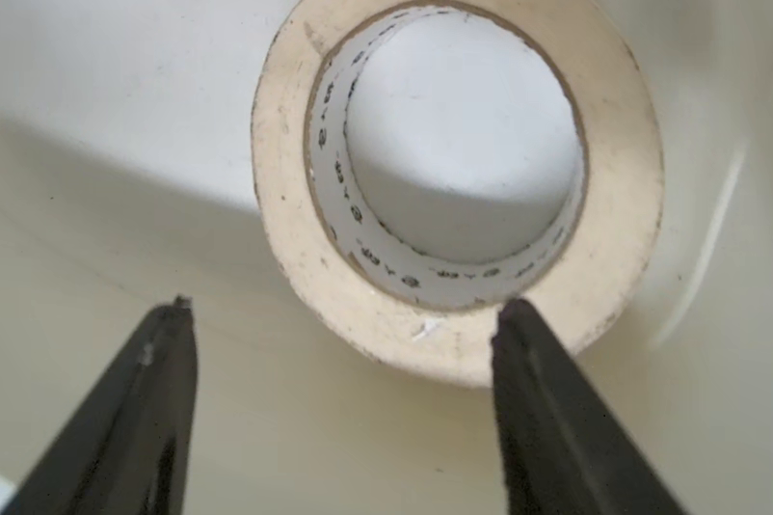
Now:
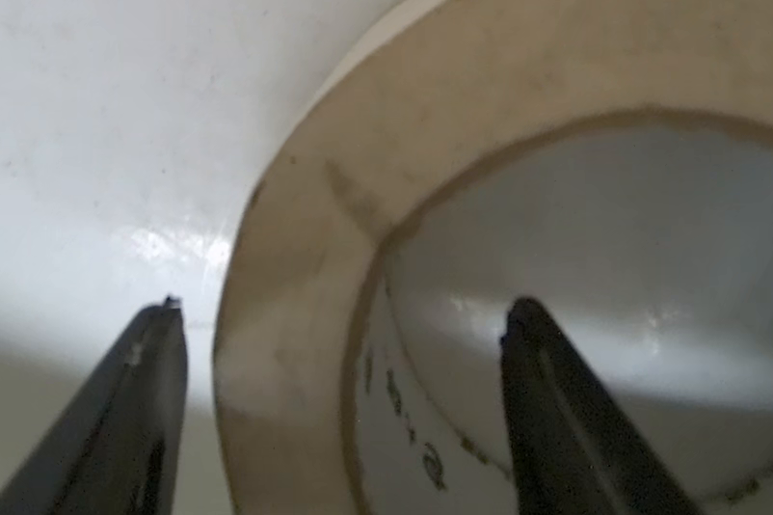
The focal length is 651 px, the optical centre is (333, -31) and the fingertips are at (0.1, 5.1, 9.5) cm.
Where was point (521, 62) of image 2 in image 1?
out of view
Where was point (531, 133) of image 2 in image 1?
[383, 9]
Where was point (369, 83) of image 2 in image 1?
out of view
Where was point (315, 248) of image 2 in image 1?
[298, 59]
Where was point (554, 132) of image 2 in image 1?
[392, 8]
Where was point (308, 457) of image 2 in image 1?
[288, 158]
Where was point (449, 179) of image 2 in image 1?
[352, 29]
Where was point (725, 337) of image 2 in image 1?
[515, 162]
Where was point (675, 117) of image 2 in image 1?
[437, 2]
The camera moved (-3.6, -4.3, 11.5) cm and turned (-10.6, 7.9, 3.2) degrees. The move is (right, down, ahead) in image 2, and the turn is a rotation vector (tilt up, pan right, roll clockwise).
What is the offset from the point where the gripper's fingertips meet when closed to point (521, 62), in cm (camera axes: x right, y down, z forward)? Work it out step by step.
Match in image 1: out of view, so can't triangulate
Depth ≈ 7.8 cm
Right of the camera = (x - centre x) × depth / focal length = (521 - 333) × 7.8 / 651 = 2.3 cm
Down from the camera = (y - centre y) × depth / focal length = (62 - (-31)) × 7.8 / 651 = 1.1 cm
From the fingertips = (right, down, depth) - fingertips = (2.3, 1.1, 7.8) - (0.1, 5.1, 9.5) = (2.2, -4.0, -1.7) cm
Would closing now pinch that exact spot? no
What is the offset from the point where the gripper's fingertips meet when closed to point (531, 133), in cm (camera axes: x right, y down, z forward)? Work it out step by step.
Match in image 1: (383, 9)
Lens distortion: small
Corrected for the turn = (383, 9) rotated by (10.6, -7.9, -3.2) degrees = (292, -112)
Shift in y = -112 - 133 = -245 px
Pixels from centre = -112 - (-31) = -81 px
Depth = (focal length × move down - pixels from centre × move ahead) / shift = (651 × (-4.3) - (-81) × 11.5) / (-245) = (-2799.3 - (-931.5)) / (-245) = -1867.8 / (-245) = 7.6 cm
Right of the camera = (x - centre x) × depth / focal length = (531 - 333) × 7.6 / 651 = 2.3 cm
Down from the camera = (y - centre y) × depth / focal length = (133 - (-31)) × 7.6 / 651 = 1.9 cm
From the fingertips = (right, down, depth) - fingertips = (2.3, 1.9, 7.6) - (0.1, 5.1, 9.5) = (2.2, -3.2, -1.9) cm
Would closing now pinch that exact spot? no
